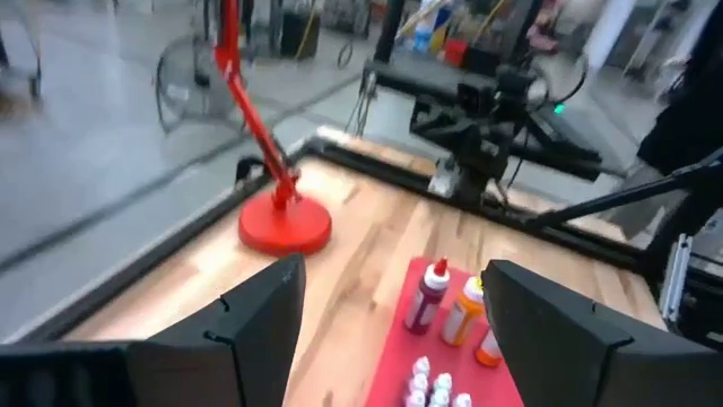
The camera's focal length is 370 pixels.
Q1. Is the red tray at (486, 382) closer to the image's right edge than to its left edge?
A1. yes

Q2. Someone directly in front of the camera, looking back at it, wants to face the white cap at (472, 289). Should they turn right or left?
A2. left

